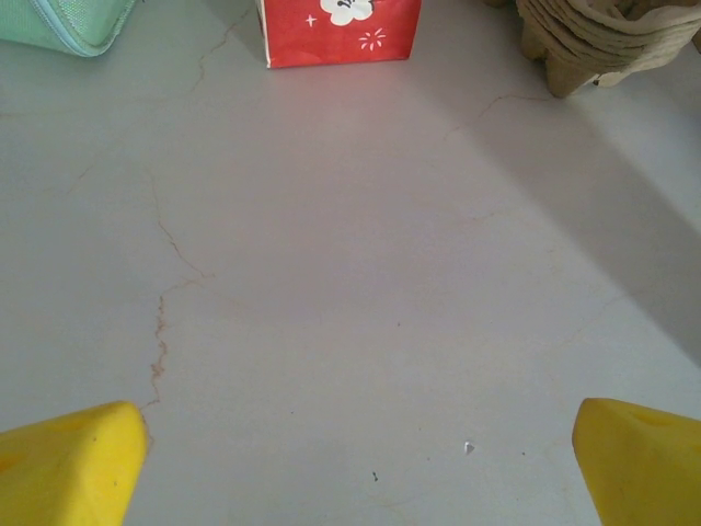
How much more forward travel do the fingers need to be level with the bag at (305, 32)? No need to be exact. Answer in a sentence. Along where the gripper points, the separation between its tips and the bag at (305, 32) is 26 cm.
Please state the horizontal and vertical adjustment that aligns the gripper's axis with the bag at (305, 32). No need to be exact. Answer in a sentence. In the gripper's own frame, pointing the fingers straight at the bag at (305, 32) calls for a shift of 3 cm left and 9 cm up.
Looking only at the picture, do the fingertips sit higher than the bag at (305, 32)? No.
